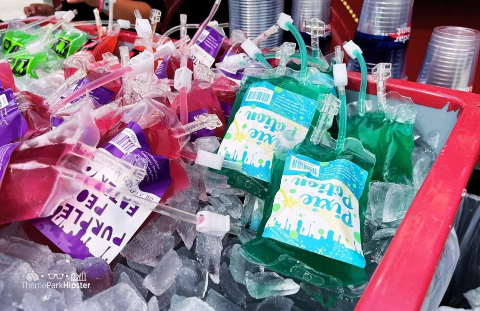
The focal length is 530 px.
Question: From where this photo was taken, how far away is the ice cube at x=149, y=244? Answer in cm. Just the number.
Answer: 47.1

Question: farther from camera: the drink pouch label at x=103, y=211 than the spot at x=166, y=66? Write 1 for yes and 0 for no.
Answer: 0

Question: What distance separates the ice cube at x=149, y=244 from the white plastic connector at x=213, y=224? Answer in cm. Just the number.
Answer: 7.0

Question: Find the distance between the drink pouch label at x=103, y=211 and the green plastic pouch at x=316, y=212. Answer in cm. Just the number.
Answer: 18.4

